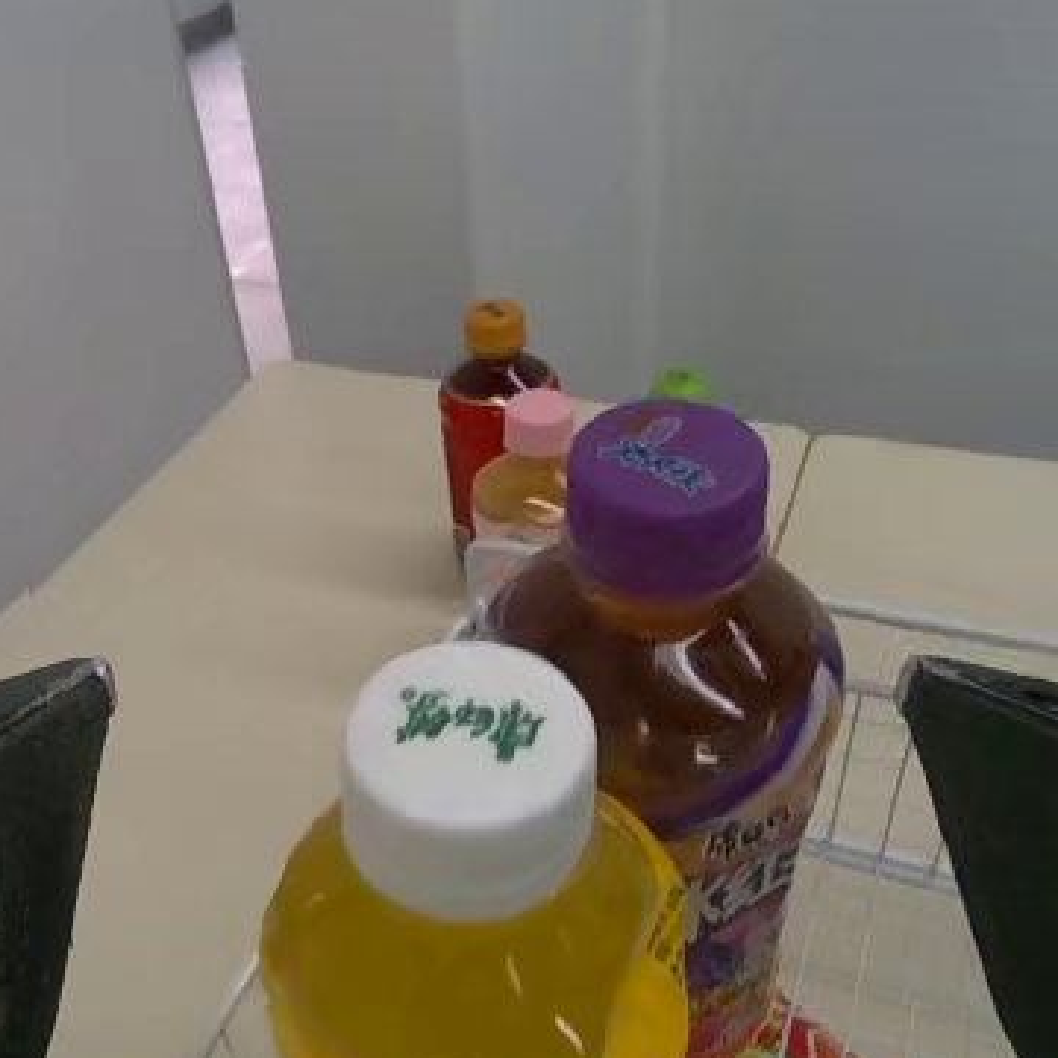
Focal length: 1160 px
Input: if the fingers only open to 1.5 cm, is the white cap at pixel column 468, row 750 too wide for them? Write 1 for yes and 0 for no.
Output: 1
Input: The yellow bottle won't move. To reach it, does the white cap at pixel column 468, row 750 go up or down in the image?
Output: down
